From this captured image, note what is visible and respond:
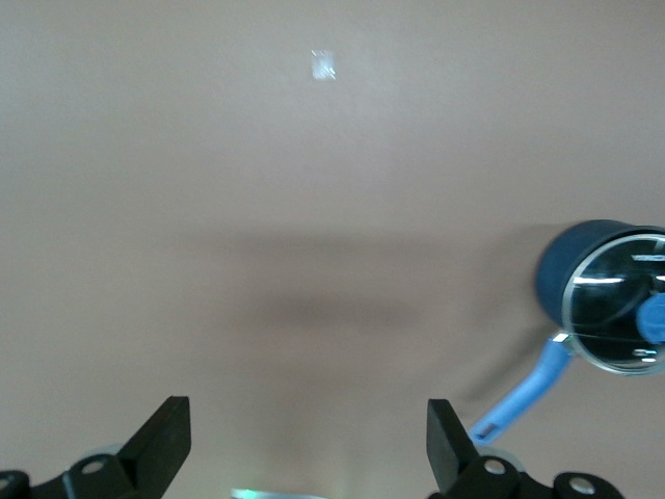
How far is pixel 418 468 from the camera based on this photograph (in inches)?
25.02

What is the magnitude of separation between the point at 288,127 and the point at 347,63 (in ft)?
0.34

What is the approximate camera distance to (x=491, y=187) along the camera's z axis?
1.691ft

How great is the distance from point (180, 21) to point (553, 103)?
0.46 metres

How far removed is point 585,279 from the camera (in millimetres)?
462

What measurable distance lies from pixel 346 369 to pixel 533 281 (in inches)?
11.41

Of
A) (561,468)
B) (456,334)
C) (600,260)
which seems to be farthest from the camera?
(561,468)

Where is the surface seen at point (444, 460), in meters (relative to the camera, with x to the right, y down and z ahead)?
(0.034, 0.065, 0.126)

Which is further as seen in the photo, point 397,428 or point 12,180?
point 397,428

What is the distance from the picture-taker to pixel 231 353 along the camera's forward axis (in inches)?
22.90

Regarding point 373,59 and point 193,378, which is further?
point 193,378

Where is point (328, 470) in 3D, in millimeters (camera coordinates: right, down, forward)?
(-11, 345, 639)

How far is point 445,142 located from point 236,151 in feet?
0.86

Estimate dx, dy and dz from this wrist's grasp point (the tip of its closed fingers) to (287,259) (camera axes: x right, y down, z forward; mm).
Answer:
(-55, -55, 380)

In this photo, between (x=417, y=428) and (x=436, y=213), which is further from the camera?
(x=417, y=428)

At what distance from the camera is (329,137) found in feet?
1.64

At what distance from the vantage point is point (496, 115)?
1.610 ft

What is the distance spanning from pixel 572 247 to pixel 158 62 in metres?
0.55

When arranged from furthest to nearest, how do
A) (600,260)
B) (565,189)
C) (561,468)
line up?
1. (561,468)
2. (565,189)
3. (600,260)

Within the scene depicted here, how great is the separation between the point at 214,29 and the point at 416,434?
62.0 cm

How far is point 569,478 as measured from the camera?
99 millimetres

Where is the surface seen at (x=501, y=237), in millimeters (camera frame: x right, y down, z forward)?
(221, -22, 535)

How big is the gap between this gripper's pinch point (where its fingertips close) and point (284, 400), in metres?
0.47

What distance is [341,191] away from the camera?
0.52 metres

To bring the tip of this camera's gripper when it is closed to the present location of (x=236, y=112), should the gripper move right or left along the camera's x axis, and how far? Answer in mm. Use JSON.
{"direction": "left", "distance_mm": 112}

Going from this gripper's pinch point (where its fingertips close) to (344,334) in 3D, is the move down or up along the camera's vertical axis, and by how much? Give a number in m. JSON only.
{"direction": "down", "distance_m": 0.052}

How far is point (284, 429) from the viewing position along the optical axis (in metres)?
0.62
